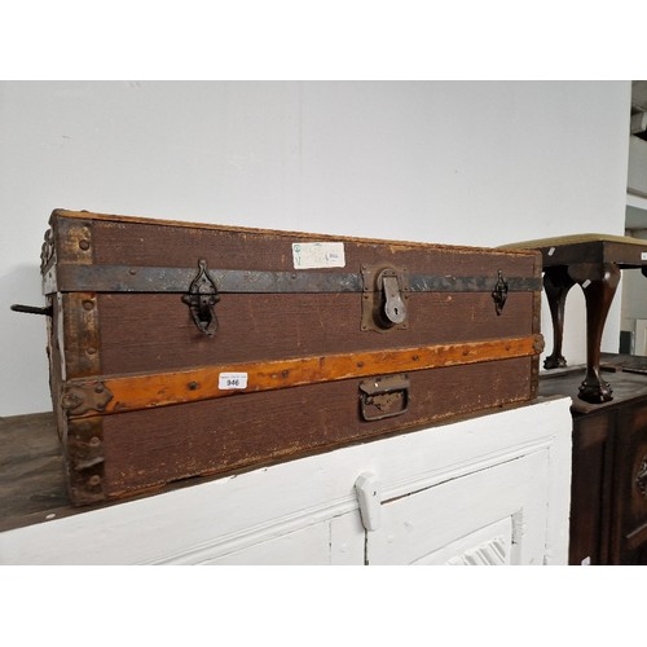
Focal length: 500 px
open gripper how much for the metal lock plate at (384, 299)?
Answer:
0.081 m
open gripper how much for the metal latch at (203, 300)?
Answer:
0.051 m
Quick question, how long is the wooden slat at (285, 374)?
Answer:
0.781 m
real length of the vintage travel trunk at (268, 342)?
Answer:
0.765 m
